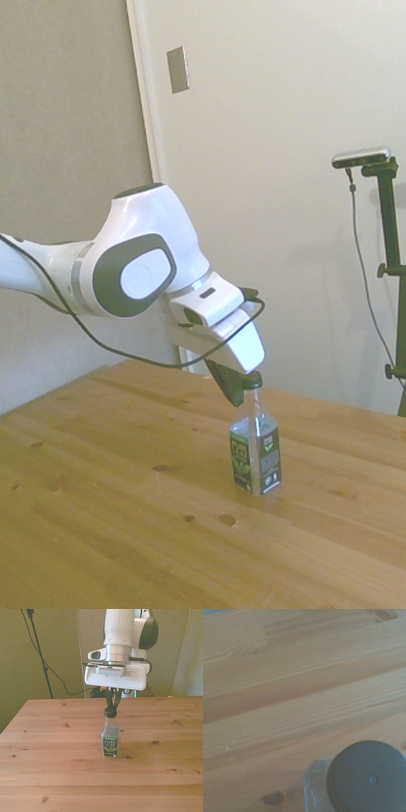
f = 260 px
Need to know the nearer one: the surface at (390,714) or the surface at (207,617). It looks like the surface at (390,714) is nearer.
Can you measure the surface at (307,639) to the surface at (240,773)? approx 20.6 cm
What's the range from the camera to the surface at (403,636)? Approximately 37.6 cm.
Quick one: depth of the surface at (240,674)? 35.4 cm or so.
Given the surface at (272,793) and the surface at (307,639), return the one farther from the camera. Farther: the surface at (307,639)
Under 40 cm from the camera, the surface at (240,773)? Yep
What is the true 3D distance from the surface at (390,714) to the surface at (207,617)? Roughly 29.9 cm.
